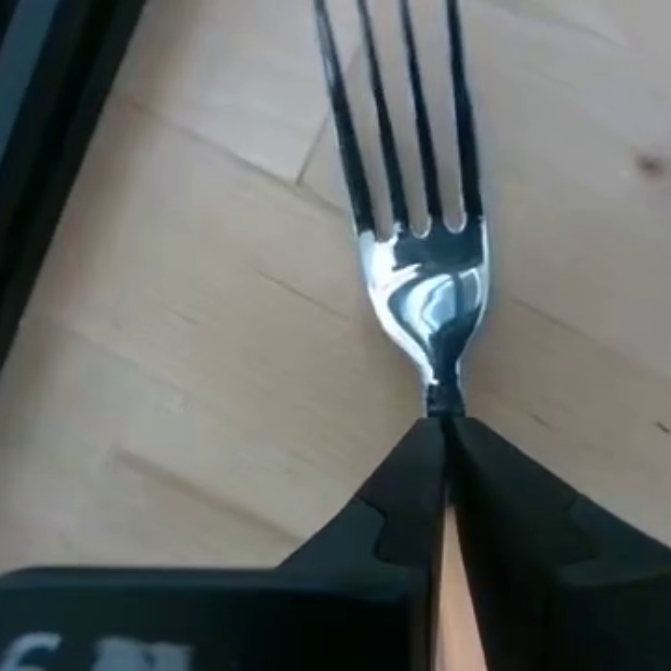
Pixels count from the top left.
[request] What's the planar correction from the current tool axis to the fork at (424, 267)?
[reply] 0.3 centimeters left, 3.0 centimeters up
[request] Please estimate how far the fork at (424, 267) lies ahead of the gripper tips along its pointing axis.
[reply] approx. 1.0 centimeters
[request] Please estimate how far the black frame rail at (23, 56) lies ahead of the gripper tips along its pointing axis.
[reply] approx. 0.9 centimeters
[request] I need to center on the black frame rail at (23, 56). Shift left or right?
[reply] left
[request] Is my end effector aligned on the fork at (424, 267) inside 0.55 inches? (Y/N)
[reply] N
